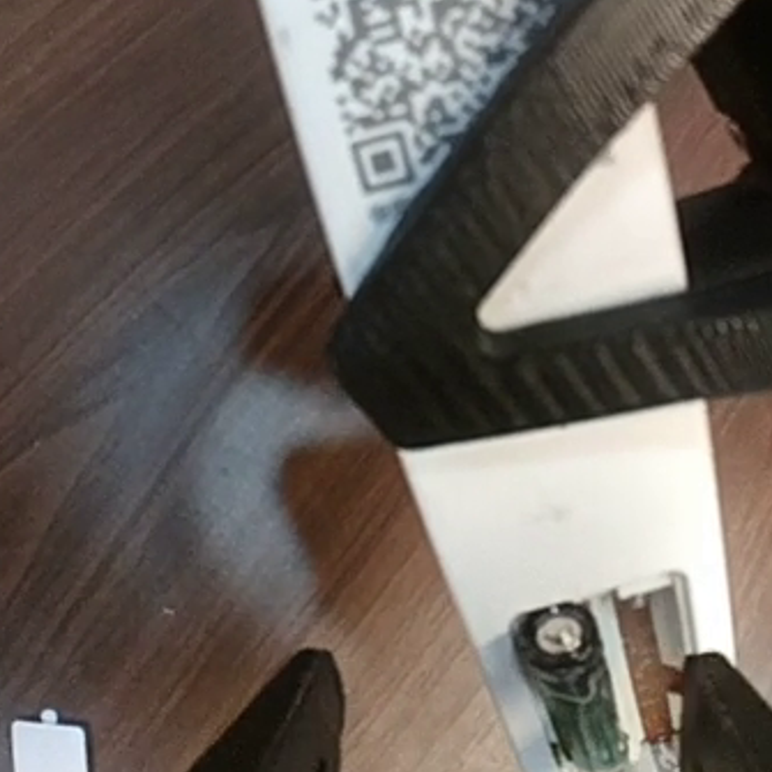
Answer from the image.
If the white remote control at column 436, row 10 slides left in the image, does the sideways gap between it and the batteries at column 579, row 699 get smaller?
(a) yes
(b) no

b

Suppose the white remote control at column 436, row 10 is centered in the frame; which way should the camera turn to center the batteries at column 579, row 699 instead, left or right?
(a) left
(b) right

b

